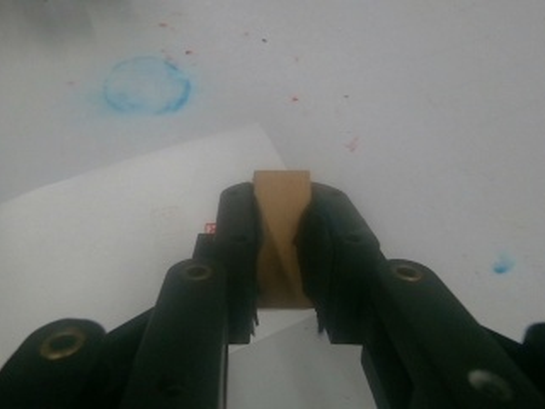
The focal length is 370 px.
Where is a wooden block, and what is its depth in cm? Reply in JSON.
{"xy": [281, 184], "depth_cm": 10.3}
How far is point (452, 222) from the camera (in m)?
0.187
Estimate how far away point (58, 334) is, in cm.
6.2
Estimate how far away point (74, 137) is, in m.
0.191
